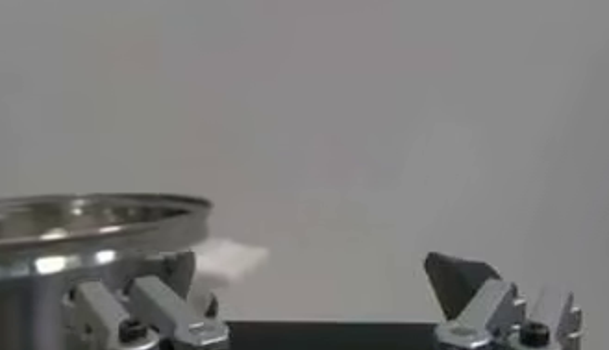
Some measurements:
Could you estimate how far point (154, 99) is from the camera? No need to be exact. Say it as you would aloud.
Sixty-four centimetres.
Would you say point (204, 132) lies more than 50 centimetres from where the camera is? Write 1 for yes and 0 for no.
1
Let me know the depth of point (454, 117). No need to be exact. Say it as you would aloud.
Sixty-three centimetres.
what's the real distance point (274, 250) to point (454, 117)
No need to be exact. Say it as you would aloud.
Twenty-four centimetres.
Find the distance between point (28, 95) and the camera. No need to be exact. Say it as you would aloud.
Sixty-three centimetres.
